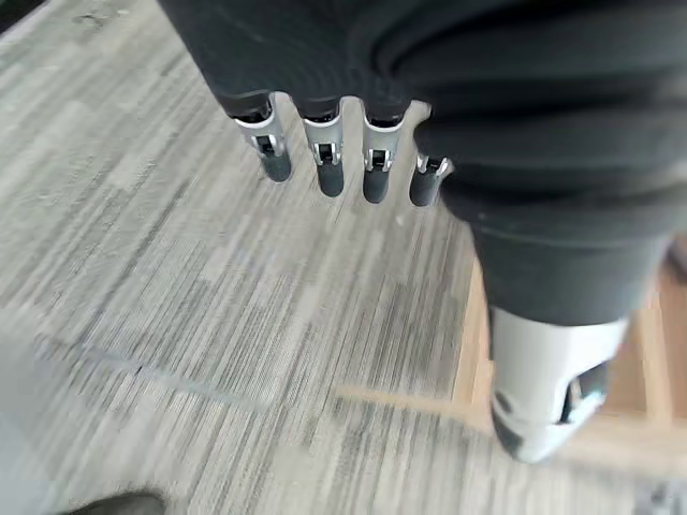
Give me the range from the camera to the point at column 134, row 362. (Unit: m)
0.529 meters
The point at column 538, row 311 or the point at column 60, row 72, which one's closer?
the point at column 538, row 311
At what distance from the camera does the point at column 92, row 145 appear? (Unit: m)
0.549 meters
Is it the case that the point at column 28, row 344 is closer to the camera than the point at column 110, row 108?
yes
